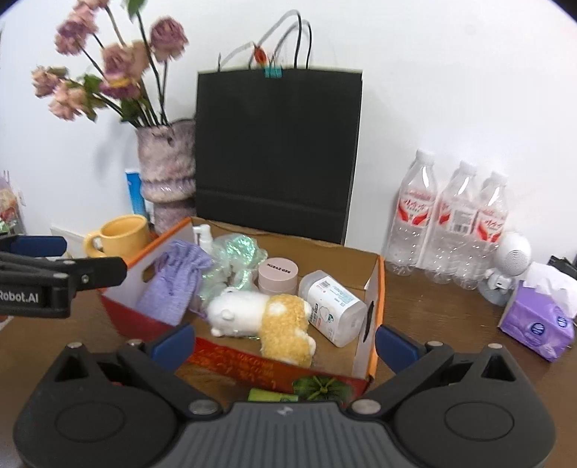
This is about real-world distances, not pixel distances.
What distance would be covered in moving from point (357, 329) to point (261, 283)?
5.60 inches

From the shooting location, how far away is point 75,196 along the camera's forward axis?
0.767 meters

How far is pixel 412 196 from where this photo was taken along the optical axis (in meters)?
0.412

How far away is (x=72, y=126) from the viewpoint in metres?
0.642

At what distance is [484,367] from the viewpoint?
6.2cm

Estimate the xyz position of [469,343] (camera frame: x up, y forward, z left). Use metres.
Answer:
(-0.156, 0.325, -0.273)

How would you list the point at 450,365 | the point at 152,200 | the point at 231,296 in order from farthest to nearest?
the point at 152,200
the point at 231,296
the point at 450,365

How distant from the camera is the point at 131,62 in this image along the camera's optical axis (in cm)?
30.1

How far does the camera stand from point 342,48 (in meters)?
0.387

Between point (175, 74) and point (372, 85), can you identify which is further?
point (175, 74)

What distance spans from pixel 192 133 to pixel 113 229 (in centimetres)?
23.5

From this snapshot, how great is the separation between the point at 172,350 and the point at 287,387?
18.0cm

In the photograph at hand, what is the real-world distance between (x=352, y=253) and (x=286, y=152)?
17.6 cm

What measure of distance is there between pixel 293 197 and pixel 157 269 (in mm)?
236

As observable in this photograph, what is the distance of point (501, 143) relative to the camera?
14.09 inches

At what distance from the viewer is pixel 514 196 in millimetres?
383

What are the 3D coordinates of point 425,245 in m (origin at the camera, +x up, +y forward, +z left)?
(-0.016, 0.467, -0.253)

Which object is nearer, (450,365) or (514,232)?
(450,365)

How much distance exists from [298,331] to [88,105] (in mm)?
505

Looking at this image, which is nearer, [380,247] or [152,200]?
[152,200]

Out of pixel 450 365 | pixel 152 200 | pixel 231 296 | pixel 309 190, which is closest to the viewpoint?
pixel 450 365

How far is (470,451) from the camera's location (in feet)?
0.103

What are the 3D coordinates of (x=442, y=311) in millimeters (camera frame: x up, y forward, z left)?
(-121, 391, -254)
